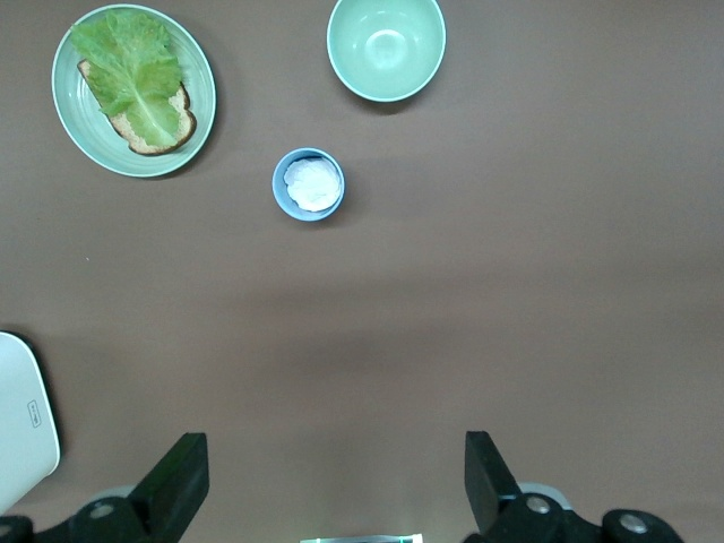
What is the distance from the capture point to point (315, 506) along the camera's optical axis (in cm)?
68.3

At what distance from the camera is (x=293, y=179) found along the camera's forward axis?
53.1 cm

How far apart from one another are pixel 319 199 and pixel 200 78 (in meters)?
0.214

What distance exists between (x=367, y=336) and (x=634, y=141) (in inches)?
17.25

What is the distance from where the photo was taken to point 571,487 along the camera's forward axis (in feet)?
2.214

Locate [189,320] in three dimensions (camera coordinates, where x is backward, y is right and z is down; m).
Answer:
(-0.619, -0.249, 0.063)

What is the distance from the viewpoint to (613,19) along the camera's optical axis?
1.758ft

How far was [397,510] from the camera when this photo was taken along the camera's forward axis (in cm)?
68.5

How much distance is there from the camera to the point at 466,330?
0.621m

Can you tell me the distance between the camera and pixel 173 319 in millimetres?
618

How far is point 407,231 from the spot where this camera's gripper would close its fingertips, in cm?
45.0

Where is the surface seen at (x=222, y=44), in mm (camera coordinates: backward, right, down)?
(-543, -179, -290)

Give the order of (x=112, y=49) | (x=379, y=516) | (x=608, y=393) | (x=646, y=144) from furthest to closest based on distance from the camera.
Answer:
1. (x=379, y=516)
2. (x=608, y=393)
3. (x=646, y=144)
4. (x=112, y=49)

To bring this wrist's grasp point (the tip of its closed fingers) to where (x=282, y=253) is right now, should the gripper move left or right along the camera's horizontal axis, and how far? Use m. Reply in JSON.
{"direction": "left", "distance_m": 0.103}

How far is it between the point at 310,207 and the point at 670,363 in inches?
22.06

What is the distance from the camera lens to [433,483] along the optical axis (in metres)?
0.674

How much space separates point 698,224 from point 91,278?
0.838m

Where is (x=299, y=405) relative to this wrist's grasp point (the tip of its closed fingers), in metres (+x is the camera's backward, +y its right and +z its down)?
(-0.482, -0.088, 0.128)

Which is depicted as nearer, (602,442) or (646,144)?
(646,144)

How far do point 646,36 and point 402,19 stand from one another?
0.306 metres

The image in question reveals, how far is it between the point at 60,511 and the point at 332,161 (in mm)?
698

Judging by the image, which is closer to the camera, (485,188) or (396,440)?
(485,188)

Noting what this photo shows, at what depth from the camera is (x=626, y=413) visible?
25.53 inches

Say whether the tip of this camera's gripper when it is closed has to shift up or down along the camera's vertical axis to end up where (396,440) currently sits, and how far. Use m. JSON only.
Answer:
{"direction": "down", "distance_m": 0.185}

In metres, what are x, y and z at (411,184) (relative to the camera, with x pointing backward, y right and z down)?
(-0.579, 0.060, -0.121)

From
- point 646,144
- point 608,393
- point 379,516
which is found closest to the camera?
point 646,144

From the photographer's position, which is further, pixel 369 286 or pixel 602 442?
pixel 602 442
